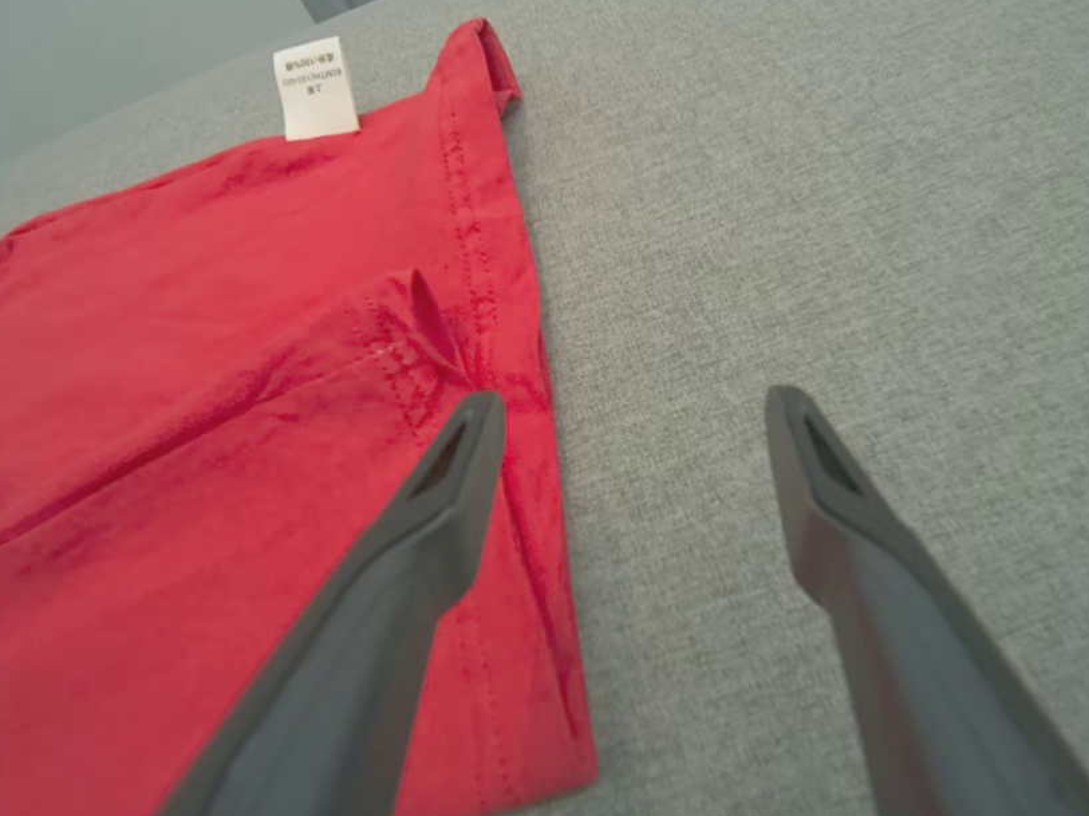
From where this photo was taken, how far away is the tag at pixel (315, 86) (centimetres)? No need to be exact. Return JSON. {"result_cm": 23}
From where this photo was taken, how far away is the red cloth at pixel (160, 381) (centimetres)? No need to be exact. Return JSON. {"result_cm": 18}
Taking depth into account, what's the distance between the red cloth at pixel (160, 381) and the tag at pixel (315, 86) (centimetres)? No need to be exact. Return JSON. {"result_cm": 11}
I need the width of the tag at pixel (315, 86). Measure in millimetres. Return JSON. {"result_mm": 25}
